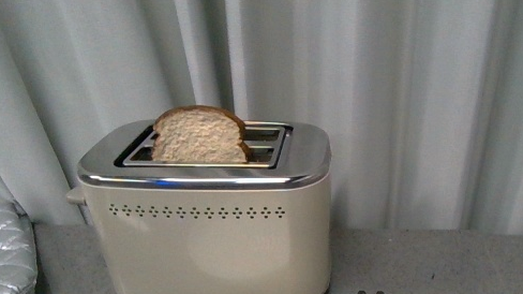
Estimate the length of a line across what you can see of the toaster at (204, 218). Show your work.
Real size ~ 23.5 cm
Edge pixels: (92, 218), (329, 218)
Size in pixels = 329 - 92 = 237 px
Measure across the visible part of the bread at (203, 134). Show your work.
Real size ~ 8.9 cm
Edge pixels: (157, 133), (244, 135)
Size in pixels = sqrt((244 - 157)**2 + (135 - 133)**2) = 87 px
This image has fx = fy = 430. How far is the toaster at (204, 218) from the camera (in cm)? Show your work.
Distance from the camera = focal length * real size / size in pixels = 430 * 23.5 / 237 = 42.6 cm
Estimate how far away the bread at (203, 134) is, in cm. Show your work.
Distance from the camera = focal length * real size / size in pixels = 430 * 8.9 / 87 = 44.0 cm
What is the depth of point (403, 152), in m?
0.63
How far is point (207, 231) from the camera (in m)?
0.41
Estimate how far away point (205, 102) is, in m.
0.57
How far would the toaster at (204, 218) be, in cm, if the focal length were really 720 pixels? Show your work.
Distance from the camera = focal length * real size / size in pixels = 720 * 23.5 / 237 = 71.4 cm
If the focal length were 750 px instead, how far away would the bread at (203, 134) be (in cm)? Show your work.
Distance from the camera = focal length * real size / size in pixels = 750 * 8.9 / 87 = 76.7 cm
